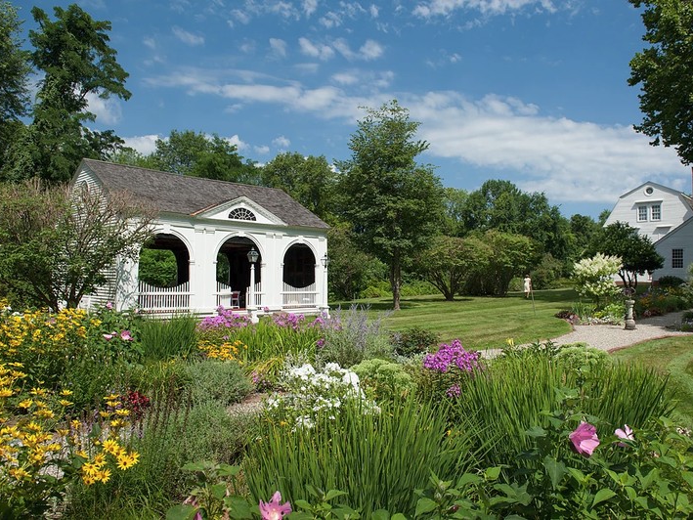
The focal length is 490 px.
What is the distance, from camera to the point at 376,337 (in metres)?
7.53

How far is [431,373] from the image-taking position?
4624 millimetres

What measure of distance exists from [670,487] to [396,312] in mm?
19483

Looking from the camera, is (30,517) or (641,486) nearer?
(641,486)

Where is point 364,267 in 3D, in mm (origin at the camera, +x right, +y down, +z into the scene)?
(1166, 472, 31838)

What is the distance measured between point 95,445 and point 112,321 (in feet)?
15.8

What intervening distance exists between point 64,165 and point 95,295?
47.3 ft

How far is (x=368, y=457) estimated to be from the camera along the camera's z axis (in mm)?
2387

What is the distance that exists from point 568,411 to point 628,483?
74cm

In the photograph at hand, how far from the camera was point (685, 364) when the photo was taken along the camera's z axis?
29.0ft

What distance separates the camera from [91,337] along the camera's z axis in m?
6.20

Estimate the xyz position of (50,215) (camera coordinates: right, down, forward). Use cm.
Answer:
(-835, -126, 1406)

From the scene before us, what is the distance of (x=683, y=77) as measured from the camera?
58.1 ft

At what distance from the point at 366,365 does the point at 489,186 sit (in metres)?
60.0

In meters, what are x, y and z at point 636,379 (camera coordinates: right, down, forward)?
(2.13, 0.88, 3.51)

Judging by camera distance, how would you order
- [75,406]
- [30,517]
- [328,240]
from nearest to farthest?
[30,517] → [75,406] → [328,240]

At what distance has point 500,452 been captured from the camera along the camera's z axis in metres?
3.04

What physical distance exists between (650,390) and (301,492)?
2.63m

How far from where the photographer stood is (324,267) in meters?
22.2

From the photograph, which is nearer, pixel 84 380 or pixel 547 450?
pixel 547 450

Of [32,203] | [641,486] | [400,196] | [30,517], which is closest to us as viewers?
[641,486]

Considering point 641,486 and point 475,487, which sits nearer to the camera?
point 641,486

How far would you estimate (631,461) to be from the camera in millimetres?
2426
